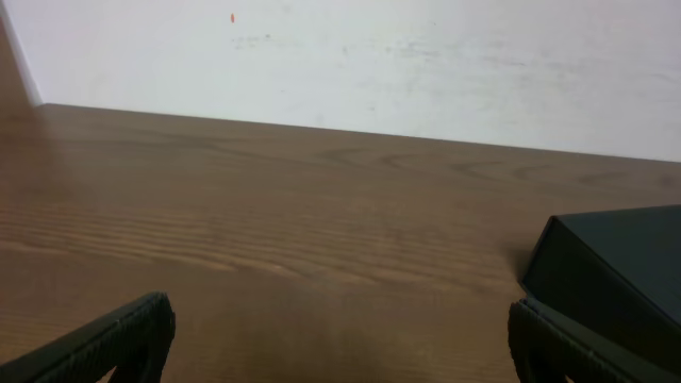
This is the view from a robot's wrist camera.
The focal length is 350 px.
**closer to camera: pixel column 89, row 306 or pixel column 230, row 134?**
pixel column 89, row 306

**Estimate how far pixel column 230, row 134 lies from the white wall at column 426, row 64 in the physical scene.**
0.336 m

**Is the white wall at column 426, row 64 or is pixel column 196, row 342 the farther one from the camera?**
the white wall at column 426, row 64

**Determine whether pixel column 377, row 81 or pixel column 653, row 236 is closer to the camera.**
pixel column 653, row 236

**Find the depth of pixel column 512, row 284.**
0.332 m

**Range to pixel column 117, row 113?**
0.612 m

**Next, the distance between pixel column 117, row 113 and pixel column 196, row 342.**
0.524 m

